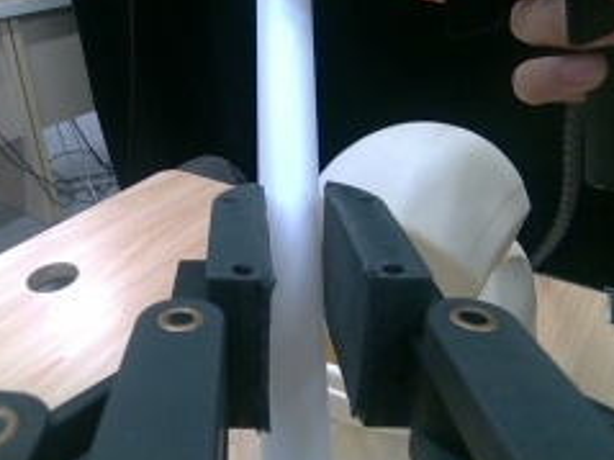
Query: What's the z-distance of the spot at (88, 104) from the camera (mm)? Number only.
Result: 1732
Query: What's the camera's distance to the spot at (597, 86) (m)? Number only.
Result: 0.195
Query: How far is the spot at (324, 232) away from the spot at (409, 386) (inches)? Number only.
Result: 1.2
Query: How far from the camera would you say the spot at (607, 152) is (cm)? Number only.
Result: 20.5
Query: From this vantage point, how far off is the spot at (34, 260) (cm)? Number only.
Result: 54.2
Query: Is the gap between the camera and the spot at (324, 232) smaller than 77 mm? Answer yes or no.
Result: no
